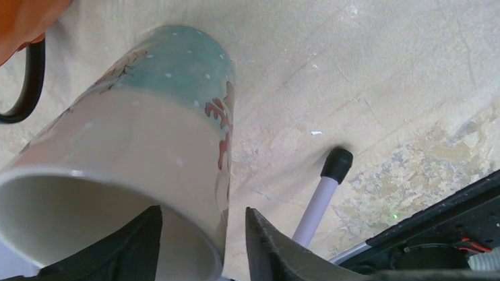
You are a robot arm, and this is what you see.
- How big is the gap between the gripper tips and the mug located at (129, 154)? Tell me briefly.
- 2.6 inches in a straight line.
